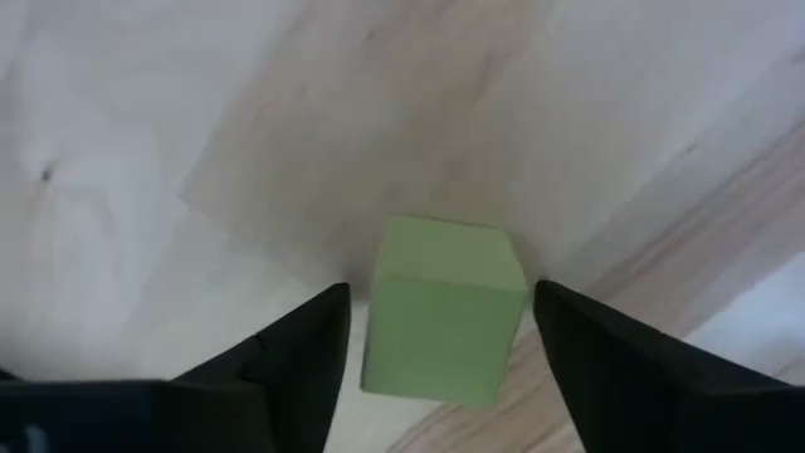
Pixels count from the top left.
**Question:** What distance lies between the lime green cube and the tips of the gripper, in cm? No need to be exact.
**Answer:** 2 cm

